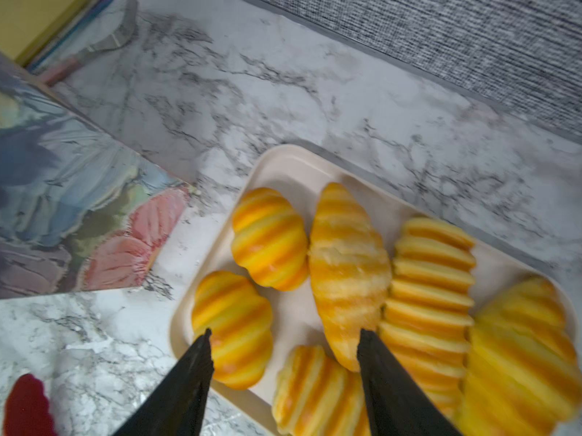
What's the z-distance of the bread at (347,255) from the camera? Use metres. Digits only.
0.184
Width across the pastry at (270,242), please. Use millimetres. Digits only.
62
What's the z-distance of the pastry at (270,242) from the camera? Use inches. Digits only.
7.7
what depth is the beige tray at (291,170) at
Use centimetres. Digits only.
25.3
